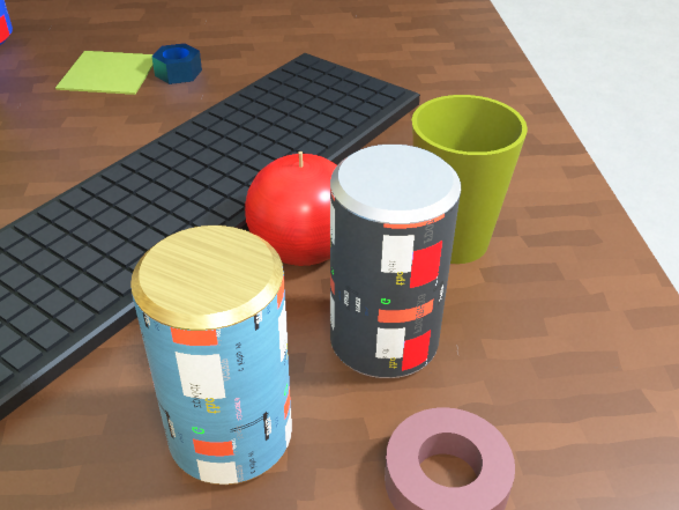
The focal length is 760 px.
* **nearest pick (the can @ (390, 257), the keyboard @ (116, 214)):** can
* **nearest pick (the spot at pixel (380, 278), the nut @ (177, 64)):** spot at pixel (380, 278)
* **nearest pick (the spot at pixel (459, 389), the spot at pixel (532, 30)):** spot at pixel (459, 389)
